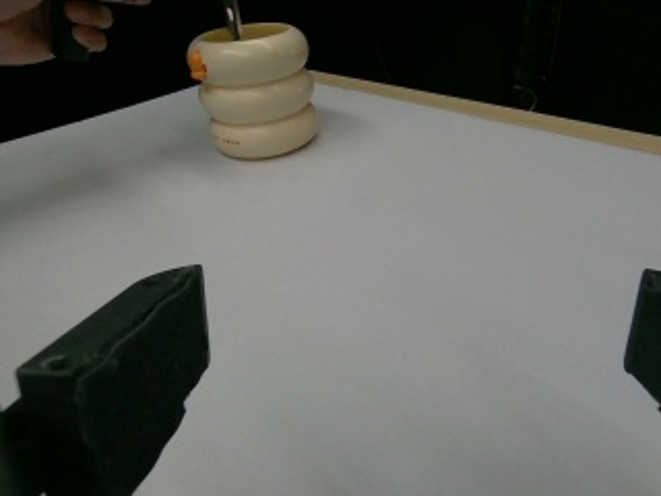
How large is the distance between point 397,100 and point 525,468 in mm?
423

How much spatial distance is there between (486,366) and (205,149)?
0.35 metres

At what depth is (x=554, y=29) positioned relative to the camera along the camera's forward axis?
159.3 cm

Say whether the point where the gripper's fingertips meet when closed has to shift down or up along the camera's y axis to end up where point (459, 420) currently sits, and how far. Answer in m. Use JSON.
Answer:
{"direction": "down", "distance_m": 0.065}

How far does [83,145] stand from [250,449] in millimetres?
436

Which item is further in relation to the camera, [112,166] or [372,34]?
[372,34]

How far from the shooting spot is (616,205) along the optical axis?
0.29 m

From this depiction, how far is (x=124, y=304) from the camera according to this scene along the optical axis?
0.249ft

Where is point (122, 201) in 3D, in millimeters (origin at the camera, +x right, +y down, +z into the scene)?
(-168, -38, 382)

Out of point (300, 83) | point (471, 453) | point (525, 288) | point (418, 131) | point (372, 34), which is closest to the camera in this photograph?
point (471, 453)

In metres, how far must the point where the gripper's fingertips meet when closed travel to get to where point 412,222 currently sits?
0.20

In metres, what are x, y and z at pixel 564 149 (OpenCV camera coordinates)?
(0.198, -0.083, 0.362)

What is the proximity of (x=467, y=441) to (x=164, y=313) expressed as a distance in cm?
14.4

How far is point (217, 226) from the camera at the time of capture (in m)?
0.33

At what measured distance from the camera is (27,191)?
42.3cm

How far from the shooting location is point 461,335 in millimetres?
217

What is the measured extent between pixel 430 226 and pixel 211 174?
0.21 m

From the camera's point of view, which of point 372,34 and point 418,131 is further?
point 372,34

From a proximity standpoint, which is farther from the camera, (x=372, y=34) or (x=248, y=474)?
(x=372, y=34)

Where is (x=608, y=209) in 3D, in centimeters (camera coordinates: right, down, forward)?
(18.7, -2.6, 28.6)

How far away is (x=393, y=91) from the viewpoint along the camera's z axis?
52.9cm

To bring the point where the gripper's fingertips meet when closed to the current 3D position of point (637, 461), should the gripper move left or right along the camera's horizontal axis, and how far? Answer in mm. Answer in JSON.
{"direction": "right", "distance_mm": 95}

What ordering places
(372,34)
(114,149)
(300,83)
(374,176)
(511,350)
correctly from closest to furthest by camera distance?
(511,350) < (374,176) < (300,83) < (114,149) < (372,34)

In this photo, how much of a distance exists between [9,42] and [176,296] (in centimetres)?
37.6

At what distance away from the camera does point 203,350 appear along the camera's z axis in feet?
0.29

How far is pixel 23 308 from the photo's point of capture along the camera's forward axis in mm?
283

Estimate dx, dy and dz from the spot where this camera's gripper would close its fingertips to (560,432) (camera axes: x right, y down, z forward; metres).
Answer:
(0.072, 0.067, 0.058)
